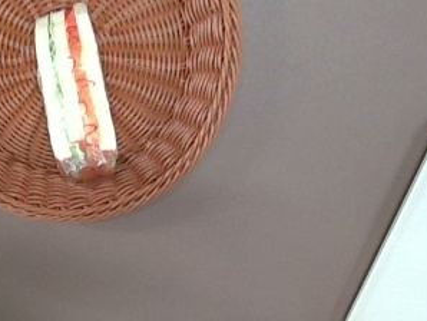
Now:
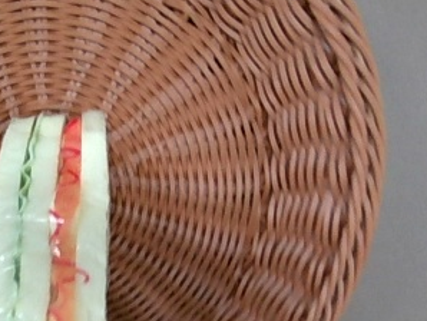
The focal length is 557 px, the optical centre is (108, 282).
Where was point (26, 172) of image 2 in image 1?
[51, 43]
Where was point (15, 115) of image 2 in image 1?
[38, 16]
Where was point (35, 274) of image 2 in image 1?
[68, 88]
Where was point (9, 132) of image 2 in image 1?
[36, 26]
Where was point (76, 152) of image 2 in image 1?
[74, 27]
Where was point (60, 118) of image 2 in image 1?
[62, 12]
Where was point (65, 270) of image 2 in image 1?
[82, 82]
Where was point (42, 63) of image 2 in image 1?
out of view
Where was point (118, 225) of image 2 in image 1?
[107, 68]
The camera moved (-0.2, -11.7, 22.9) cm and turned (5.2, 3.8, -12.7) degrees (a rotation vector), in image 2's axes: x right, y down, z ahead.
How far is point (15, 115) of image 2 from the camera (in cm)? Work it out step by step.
Match in image 1: (38, 16)
Lens distortion: small
Corrected for the turn = (38, 16) rotated by (-5.2, -3.8, 12.7) degrees = (57, 61)
Shift in y = 61 − 115 = -54 px
Pixels from centre = 61 − 282 = -221 px
Depth = (focal length × move down − pixels from centre × move ahead) ÷ shift = (557 × (-11.7) − (-221) × 22.9) ÷ (-54) = (-6516.9 − (-5060.9)) ÷ (-54) = -1456 ÷ (-54) = 27.0 cm
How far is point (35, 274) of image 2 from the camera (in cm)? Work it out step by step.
Match in image 1: (68, 88)
Lens distortion: small
Corrected for the turn = (68, 88) rotated by (-5.2, -3.8, 12.7) degrees = (70, 134)
Shift in y = 134 − 274 = -140 px
Pixels from centre = 134 − 282 = -148 px
Depth = (focal length × move down − pixels from centre × move ahead) ÷ shift = (557 × (-11.7) − (-148) × 22.9) ÷ (-140) = (-6516.9 − (-3389.2)) ÷ (-140) = -3127.7 ÷ (-140) = 22.3 cm
